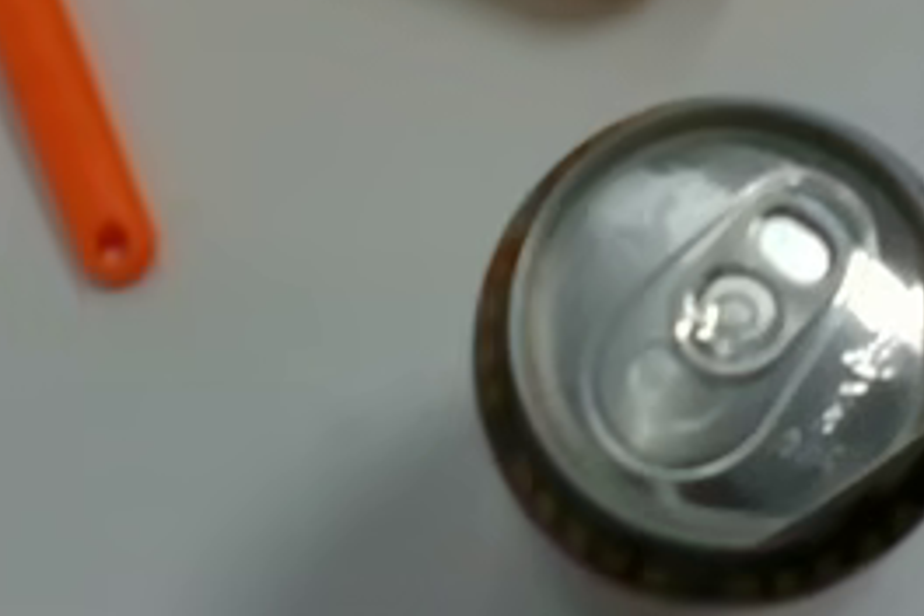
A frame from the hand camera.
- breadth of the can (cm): 6.1
